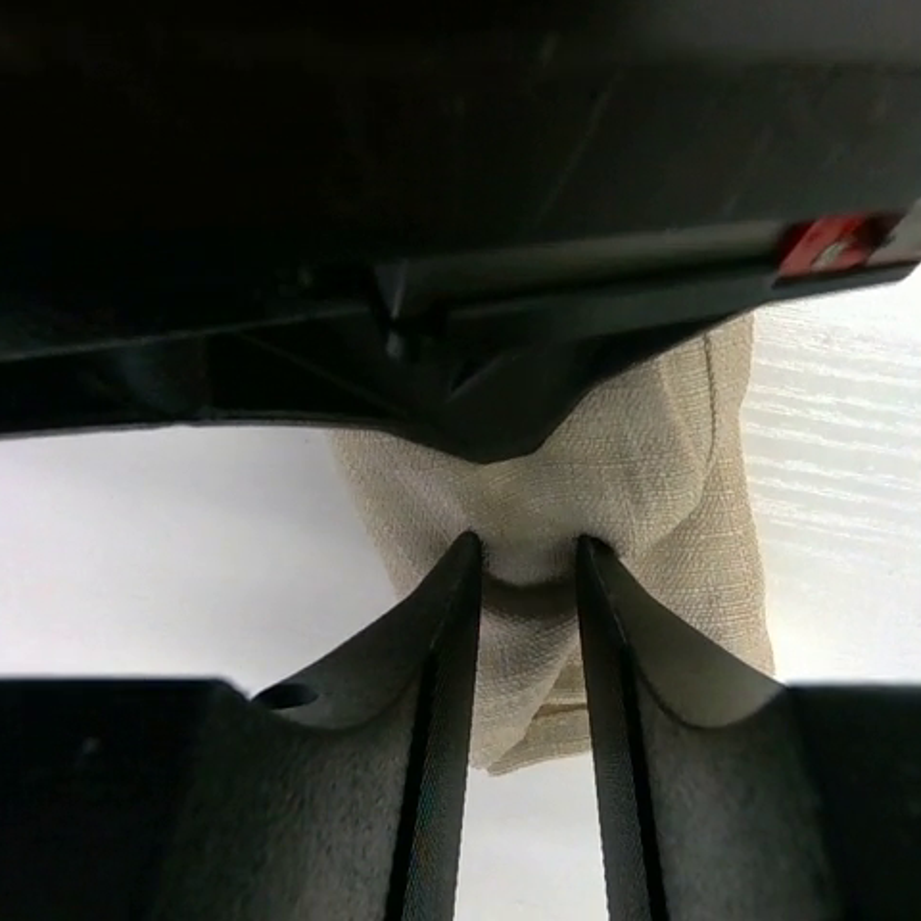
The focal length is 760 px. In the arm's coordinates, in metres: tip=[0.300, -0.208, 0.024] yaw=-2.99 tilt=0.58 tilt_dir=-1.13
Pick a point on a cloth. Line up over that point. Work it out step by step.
Cloth: at (639, 471)
Spot straight below the gripper: (528, 555)
Offset right in the image ≈ 0.021 m
Offset up in the image ≈ 0.020 m
Image right, in the arm's axes = (cos(yaw), sin(yaw)) = (cos(-2.99), sin(-2.99)) = (-0.989, -0.151)
Image up, in the arm's axes = (-sin(yaw), cos(yaw)) = (0.151, -0.989)
Move = offset right × image right + offset up × image up = 0.021 × (-0.989, -0.151) + 0.020 × (0.151, -0.989) = (-0.018, -0.023) m
New position = tip + move = (0.300, -0.208) + (-0.018, -0.023) = (0.282, -0.231) m
Distance to move = √((-0.018)² + (-0.023)²) = 0.029 m
Lined up already (within 0.02 m)? 0.029 ≥ 0.02, so no
